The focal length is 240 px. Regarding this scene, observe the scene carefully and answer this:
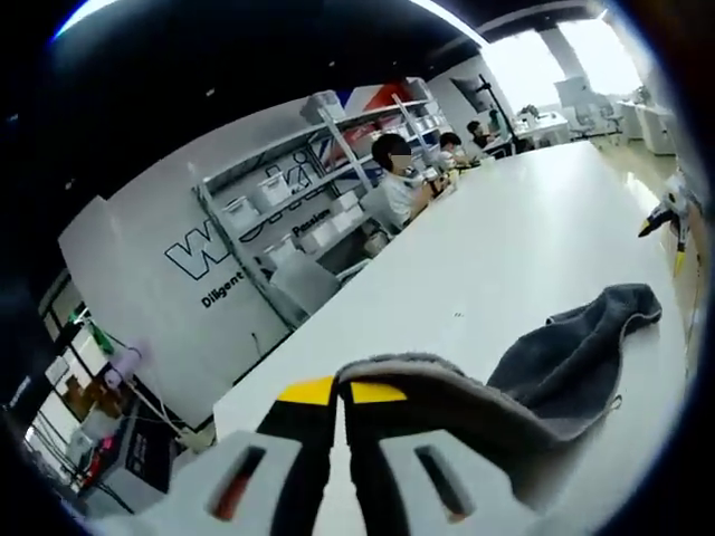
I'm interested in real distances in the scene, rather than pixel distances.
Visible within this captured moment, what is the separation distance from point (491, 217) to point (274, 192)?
5.479 ft

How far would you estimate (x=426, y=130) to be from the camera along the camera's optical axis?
11.197 ft

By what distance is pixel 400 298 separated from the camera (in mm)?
726

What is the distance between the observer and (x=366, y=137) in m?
2.68

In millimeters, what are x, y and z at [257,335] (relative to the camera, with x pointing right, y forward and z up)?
(-989, 2284, -690)

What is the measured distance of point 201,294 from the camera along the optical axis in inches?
77.66

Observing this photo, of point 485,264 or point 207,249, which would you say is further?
point 207,249

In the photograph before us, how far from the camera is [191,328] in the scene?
188.4cm

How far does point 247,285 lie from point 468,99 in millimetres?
2677

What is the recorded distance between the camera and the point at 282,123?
2.51 metres

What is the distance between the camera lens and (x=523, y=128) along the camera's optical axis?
2318mm

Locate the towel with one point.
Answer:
[559, 356]

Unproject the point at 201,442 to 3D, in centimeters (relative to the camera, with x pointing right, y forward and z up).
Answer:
(-141.1, 142.7, -162.7)

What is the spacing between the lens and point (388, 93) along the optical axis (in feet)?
12.02

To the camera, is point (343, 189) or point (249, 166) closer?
point (249, 166)

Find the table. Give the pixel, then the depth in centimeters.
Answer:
[503, 257], 59.0 centimeters

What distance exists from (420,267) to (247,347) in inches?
82.41

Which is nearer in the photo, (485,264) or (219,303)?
(485,264)

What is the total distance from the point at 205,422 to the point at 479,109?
4.00 m
